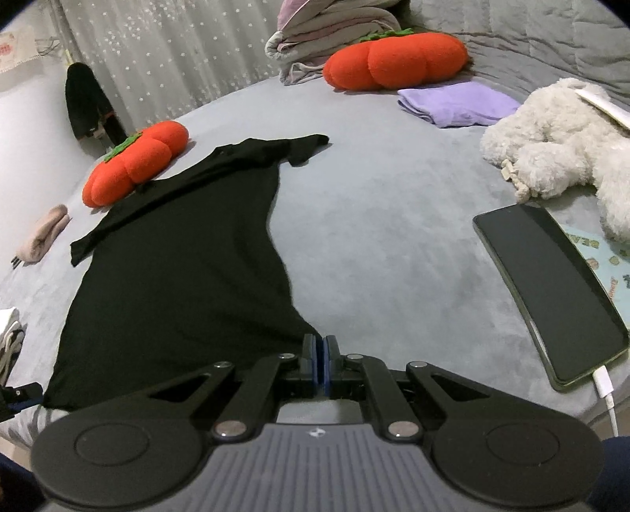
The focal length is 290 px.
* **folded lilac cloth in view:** 1.
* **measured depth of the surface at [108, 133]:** 209.9 cm.
